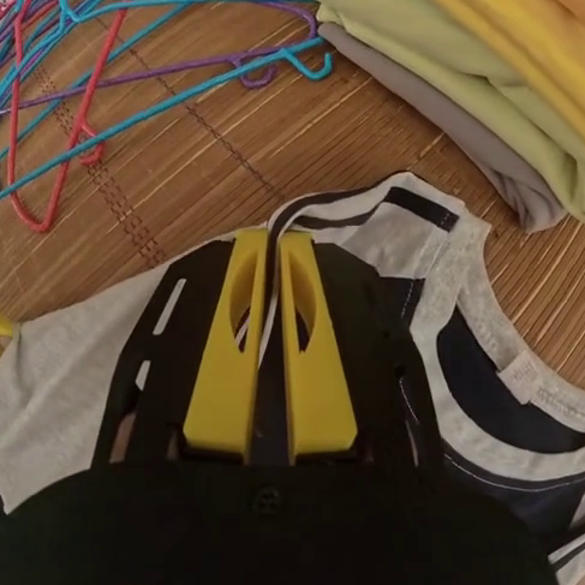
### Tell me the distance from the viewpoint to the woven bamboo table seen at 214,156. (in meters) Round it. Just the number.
0.23

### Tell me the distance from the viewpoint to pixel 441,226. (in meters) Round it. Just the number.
0.18

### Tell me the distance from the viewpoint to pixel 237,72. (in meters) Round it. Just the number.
0.22

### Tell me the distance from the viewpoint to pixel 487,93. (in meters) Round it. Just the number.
0.16

